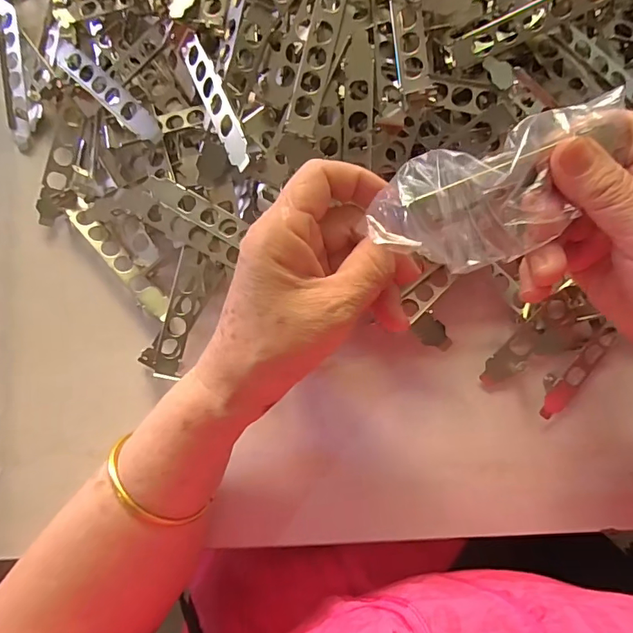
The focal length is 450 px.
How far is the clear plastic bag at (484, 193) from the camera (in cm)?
21.8
